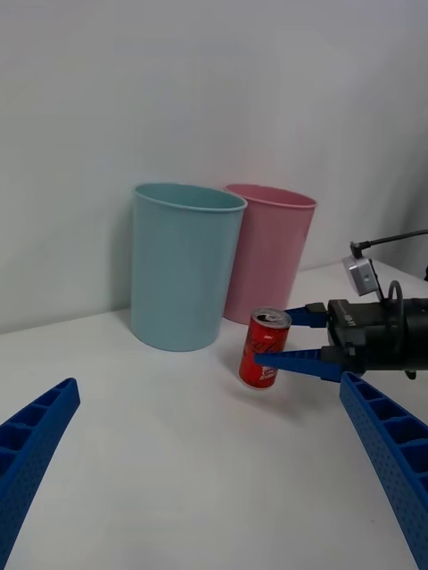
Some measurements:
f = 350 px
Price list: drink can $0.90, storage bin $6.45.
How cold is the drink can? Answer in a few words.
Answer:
Can't tell from the photo.
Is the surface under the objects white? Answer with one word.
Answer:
Yes
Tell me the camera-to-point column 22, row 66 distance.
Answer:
38.8 centimetres.
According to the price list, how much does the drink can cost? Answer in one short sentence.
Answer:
The drink can costs $0.90.
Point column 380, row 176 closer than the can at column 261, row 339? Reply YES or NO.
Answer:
NO.
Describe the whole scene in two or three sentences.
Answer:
A light blue bin and a pink bin stand side by side on a white surface against a pale wall. In front of them, a black robotic gripper with blue fingers reaches in from the right and holds a red drink can. Two more blue fingers show at the left and right edges of the view.
